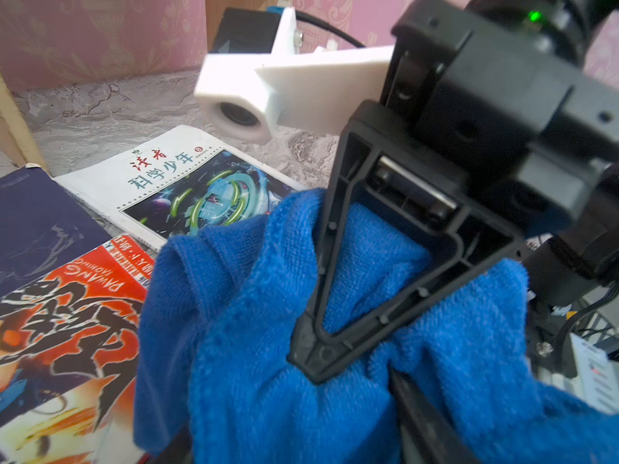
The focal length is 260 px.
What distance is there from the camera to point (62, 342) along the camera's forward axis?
0.18m

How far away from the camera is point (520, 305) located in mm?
72

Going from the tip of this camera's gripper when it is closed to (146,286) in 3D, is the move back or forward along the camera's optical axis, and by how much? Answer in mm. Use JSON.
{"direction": "forward", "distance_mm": 126}

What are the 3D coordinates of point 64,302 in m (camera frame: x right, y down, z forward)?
(-0.182, 0.049, 0.198)

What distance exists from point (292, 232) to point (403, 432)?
0.182 feet

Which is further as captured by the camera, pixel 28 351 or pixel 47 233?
pixel 47 233

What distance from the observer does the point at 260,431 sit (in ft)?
0.21

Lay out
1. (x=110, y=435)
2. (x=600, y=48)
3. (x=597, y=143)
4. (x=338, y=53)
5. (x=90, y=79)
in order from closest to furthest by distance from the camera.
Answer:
(x=597, y=143), (x=338, y=53), (x=110, y=435), (x=600, y=48), (x=90, y=79)

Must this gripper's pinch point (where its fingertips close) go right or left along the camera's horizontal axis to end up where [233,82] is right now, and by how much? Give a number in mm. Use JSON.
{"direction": "left", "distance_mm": 33}

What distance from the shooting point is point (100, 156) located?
339mm

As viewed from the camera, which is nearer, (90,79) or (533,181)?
(533,181)

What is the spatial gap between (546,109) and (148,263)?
272mm

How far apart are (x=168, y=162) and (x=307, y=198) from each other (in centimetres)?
33.5

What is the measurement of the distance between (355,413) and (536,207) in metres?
0.07

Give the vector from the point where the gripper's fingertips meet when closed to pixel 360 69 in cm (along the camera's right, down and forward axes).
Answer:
(1.8, -10.9, 0.5)

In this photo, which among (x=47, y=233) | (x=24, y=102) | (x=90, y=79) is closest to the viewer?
(x=47, y=233)

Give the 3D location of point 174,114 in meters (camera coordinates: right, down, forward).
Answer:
(-0.230, -0.189, 0.448)

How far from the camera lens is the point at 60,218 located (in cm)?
24.8

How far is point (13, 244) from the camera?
22.5 centimetres

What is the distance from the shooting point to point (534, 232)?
0.07 metres

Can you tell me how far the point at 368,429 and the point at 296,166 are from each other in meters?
0.39

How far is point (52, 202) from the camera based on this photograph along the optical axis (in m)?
0.25

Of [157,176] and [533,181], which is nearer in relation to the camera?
[533,181]

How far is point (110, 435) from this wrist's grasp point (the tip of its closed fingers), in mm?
149

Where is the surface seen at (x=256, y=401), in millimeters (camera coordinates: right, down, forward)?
(-13, 39, 66)

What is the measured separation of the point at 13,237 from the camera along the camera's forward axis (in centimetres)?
22.9

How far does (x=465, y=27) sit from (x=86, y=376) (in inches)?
9.99
